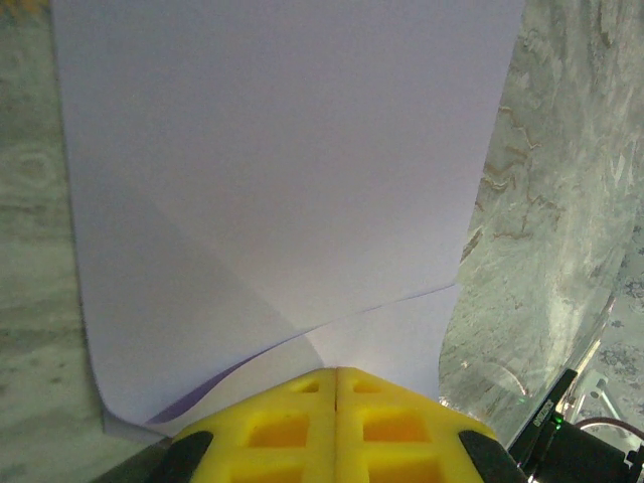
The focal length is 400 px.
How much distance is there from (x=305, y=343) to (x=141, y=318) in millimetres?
37

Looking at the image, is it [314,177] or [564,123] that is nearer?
[314,177]

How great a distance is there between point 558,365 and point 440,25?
37.9 cm

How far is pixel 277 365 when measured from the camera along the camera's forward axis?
78 millimetres

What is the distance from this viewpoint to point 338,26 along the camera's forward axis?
0.063 meters

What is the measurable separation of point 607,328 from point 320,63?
699 mm

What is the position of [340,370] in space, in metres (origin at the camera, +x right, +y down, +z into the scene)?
(0.003, 0.028, 0.087)

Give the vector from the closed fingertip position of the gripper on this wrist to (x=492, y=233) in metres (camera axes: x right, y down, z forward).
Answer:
(0.058, -0.038, 0.048)

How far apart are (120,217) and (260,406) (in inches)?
1.68

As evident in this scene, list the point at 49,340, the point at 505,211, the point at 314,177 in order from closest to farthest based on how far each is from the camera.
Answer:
the point at 49,340 → the point at 314,177 → the point at 505,211

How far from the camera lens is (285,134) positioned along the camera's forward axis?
0.063 meters

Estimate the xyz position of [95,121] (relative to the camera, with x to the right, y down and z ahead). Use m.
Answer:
(-0.026, -0.013, 0.043)

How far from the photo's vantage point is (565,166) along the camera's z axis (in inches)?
7.12

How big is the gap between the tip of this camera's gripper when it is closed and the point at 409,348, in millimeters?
35

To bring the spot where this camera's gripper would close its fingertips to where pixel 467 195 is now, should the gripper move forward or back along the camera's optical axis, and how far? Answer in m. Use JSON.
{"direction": "forward", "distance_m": 0.024}

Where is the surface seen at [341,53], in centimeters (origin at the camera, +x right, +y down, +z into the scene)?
(0.2, -3.1, 6.6)

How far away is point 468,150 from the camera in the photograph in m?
0.109

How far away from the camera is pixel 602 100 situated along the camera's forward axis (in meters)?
0.194

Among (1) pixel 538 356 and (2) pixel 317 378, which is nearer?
(2) pixel 317 378

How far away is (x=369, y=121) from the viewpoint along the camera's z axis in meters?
0.076

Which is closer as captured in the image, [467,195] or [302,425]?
[302,425]

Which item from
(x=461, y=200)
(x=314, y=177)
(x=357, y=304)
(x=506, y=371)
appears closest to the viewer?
(x=314, y=177)

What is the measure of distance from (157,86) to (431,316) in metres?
0.103

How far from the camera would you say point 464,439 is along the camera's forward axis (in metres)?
0.060

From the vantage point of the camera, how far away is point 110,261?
49 millimetres

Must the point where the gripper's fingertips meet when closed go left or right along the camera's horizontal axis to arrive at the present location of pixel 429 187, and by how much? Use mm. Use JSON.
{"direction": "right", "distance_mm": 24}

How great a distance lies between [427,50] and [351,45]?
0.023 meters
